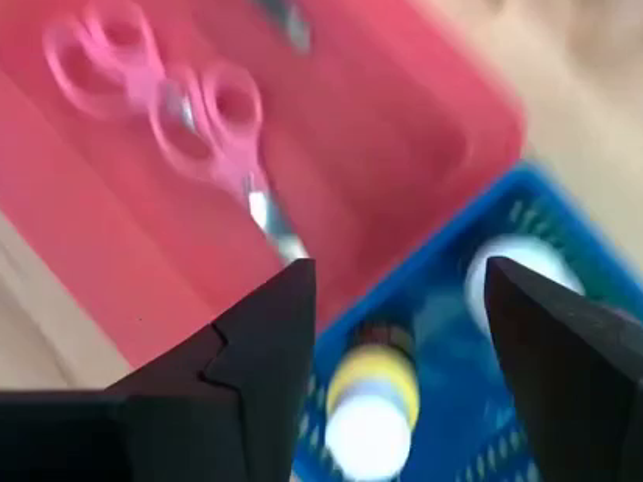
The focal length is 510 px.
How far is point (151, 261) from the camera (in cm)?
27.2
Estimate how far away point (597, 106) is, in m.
0.250
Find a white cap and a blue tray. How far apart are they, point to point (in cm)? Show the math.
White cap: at (368, 429), depth ≈ 15.4 cm
Blue tray: at (467, 448), depth ≈ 25.4 cm
Offset across the image ≈ 7.5 cm
Depth offset = 25.4 - 15.4 = 10.0 cm
Distance = √(offset across the image² + depth offset²) = √(7.5² + 10.0²) = 12.5 cm
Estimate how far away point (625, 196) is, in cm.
25.0
